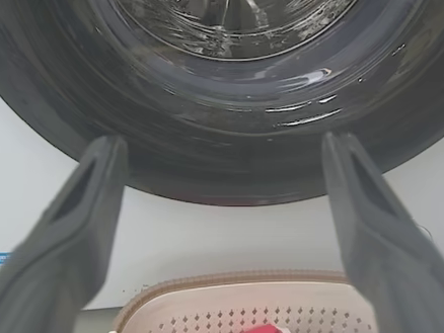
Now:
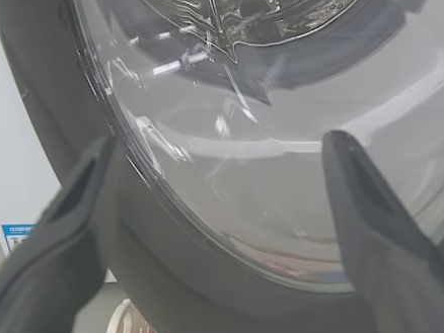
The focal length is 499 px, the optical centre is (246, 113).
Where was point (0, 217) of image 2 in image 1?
out of view
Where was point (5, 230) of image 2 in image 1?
out of view
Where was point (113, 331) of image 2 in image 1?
out of view
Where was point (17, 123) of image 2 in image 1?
out of view
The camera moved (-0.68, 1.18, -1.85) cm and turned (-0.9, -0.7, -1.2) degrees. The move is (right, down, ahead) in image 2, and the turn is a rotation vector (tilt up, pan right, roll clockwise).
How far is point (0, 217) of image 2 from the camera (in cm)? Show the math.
Same point in image 1: out of view, so can't triangulate
Estimated depth ≈ 56.4 cm
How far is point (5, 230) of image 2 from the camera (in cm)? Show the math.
Same point in image 1: out of view, so can't triangulate
Estimated depth ≈ 57.5 cm
